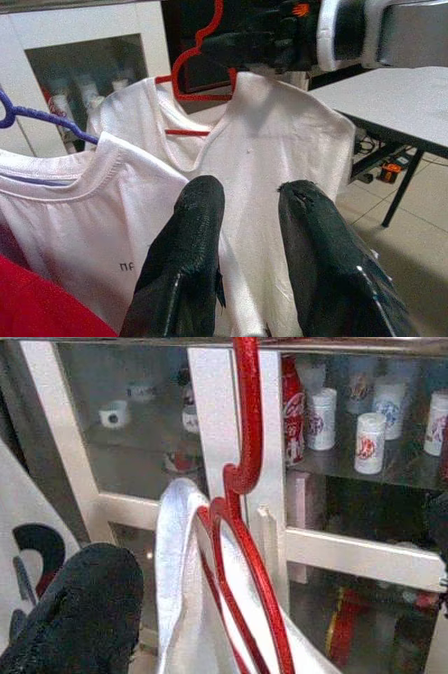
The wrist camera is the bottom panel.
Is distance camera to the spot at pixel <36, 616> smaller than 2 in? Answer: no
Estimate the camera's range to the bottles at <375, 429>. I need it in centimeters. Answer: 65.6 cm
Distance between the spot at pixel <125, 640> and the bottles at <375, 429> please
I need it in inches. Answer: 25.0 in
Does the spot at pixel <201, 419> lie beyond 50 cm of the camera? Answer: yes
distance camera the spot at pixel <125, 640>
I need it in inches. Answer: 3.3 in
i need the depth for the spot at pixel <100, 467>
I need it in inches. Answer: 34.3 in
